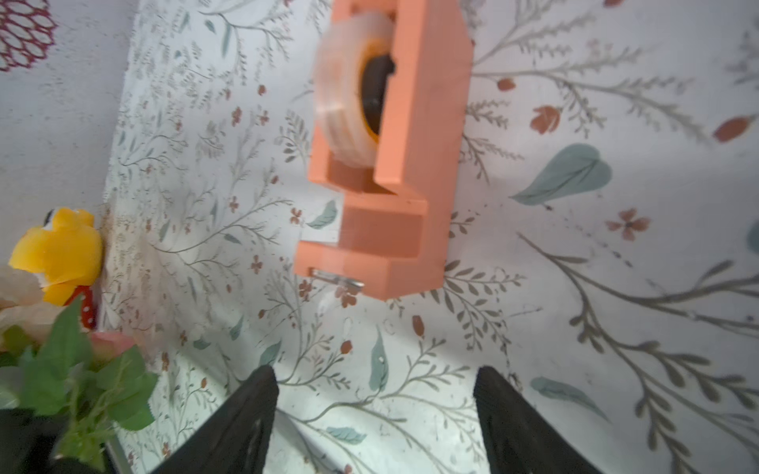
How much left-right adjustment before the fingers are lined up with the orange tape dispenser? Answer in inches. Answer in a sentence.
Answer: The sideways correction needed to align the end effector with the orange tape dispenser is 0.2 inches to the right.
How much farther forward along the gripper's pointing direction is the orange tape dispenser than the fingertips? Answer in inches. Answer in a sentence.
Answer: Only counting the approach direction, the orange tape dispenser is forward of the fingertip plane by 1.6 inches.
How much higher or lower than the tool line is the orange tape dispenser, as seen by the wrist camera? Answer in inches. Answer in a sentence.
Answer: On the wrist cam picture, the orange tape dispenser is away from where the fingers aim, vertically, by 3.9 inches up.
